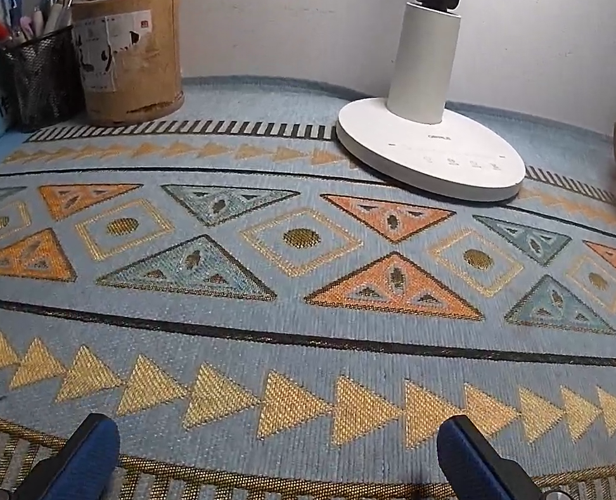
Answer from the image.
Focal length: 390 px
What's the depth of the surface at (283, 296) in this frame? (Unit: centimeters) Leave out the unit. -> 17.2
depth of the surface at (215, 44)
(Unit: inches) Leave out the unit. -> 13.8
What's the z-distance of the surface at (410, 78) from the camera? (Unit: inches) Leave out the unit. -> 11.4
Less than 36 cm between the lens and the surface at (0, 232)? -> yes
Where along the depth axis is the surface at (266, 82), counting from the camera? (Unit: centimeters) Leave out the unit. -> 37.3
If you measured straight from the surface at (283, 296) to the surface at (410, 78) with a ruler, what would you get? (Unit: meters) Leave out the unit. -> 0.224
